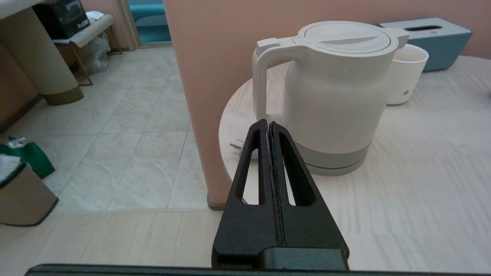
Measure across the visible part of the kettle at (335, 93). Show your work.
Real size ~ 18.4 cm
Opposite edges: (253, 67), (383, 109)
Apparent size = sqrt((383 - 253)**2 + (109 - 67)**2) = 137 px
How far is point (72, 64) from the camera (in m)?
2.09
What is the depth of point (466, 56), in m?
0.68
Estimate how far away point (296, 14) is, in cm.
64.3
